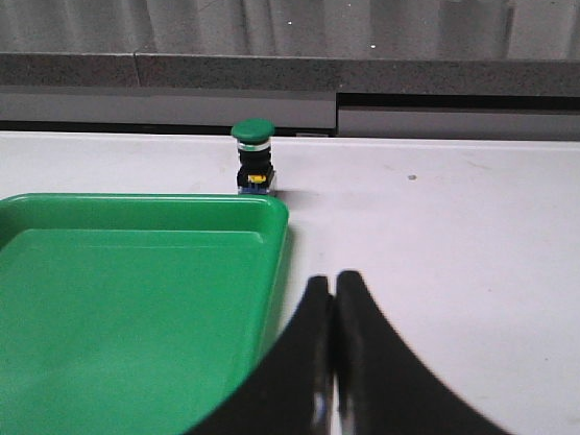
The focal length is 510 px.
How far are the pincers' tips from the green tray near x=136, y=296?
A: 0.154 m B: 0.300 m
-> B
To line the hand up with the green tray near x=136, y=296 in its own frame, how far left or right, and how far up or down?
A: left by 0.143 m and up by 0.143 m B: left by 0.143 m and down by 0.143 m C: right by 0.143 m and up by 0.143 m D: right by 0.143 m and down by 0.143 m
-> B
